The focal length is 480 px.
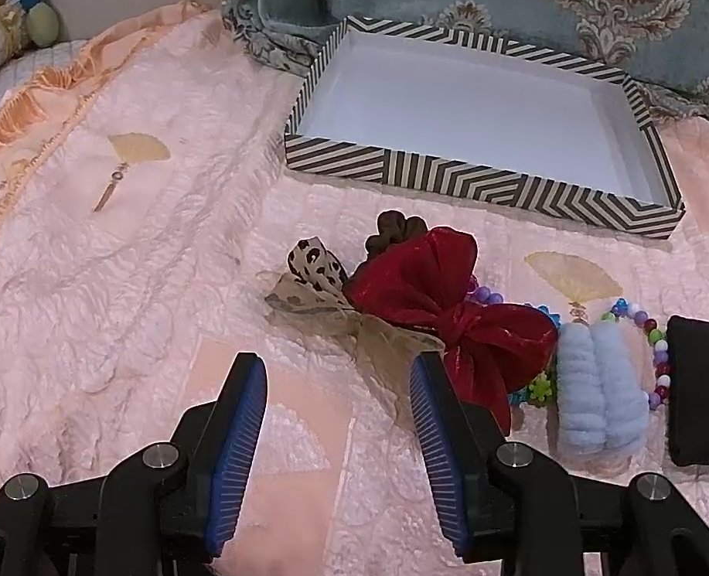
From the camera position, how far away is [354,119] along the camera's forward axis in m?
0.40

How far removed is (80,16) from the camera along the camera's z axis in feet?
1.93

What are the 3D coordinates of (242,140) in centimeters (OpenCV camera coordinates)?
(-9.6, -12.6, 38.6)

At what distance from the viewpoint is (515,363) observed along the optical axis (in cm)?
21.6

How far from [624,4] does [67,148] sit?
621 mm

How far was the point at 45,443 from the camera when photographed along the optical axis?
22.1 cm

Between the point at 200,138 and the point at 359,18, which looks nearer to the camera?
the point at 200,138

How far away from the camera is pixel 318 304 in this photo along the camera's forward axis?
26.3cm

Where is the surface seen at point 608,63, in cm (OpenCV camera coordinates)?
(29.8, -25.2, 44.7)

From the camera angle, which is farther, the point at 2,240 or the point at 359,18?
the point at 359,18

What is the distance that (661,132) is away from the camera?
1.423ft

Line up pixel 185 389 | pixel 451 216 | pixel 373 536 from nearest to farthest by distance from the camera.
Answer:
pixel 373 536 → pixel 185 389 → pixel 451 216

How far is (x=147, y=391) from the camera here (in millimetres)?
240

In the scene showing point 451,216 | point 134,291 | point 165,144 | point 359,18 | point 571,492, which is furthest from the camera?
point 359,18

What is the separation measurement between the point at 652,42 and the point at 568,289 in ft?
1.24

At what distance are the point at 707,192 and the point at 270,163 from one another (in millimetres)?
428

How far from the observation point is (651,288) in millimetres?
305

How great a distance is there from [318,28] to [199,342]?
39.0 centimetres

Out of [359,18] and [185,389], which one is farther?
[359,18]

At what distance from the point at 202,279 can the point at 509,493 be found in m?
0.24

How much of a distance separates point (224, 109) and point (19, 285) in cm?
25.0

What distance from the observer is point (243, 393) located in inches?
4.04

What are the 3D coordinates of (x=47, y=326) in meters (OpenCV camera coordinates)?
(-0.191, 0.029, 0.253)
